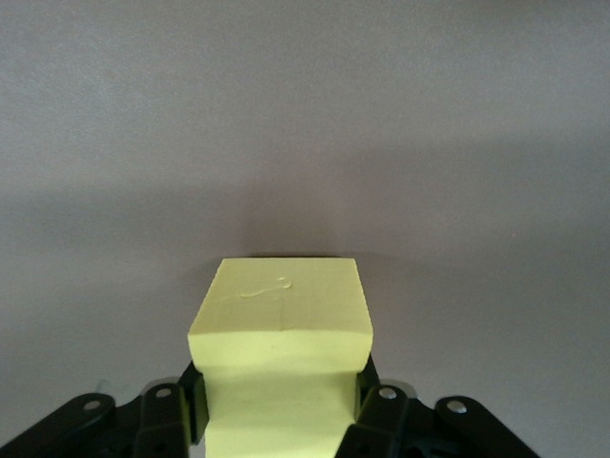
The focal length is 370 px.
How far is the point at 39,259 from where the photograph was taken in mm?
188

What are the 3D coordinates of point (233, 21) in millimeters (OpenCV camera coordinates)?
(-32, -91, 159)

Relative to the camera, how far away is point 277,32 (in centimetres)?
16.0

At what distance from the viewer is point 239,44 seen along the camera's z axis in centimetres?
16.1

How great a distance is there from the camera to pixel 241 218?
7.22 inches

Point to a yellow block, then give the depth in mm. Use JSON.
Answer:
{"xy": [282, 323], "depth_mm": 132}

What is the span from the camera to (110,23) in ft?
0.518

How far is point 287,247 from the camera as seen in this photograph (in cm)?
18.8

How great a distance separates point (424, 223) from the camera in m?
0.185

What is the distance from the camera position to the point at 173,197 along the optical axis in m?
0.180

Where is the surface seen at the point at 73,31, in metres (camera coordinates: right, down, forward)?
(-0.101, -0.087, 0.159)

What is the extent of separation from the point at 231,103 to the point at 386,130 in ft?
0.239

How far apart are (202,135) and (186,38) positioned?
0.042 metres

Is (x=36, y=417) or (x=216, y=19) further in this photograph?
(x=36, y=417)

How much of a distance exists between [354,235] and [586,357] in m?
0.154

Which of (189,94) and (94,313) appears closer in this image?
(189,94)

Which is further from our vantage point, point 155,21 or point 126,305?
point 126,305

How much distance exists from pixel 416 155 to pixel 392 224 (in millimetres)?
36
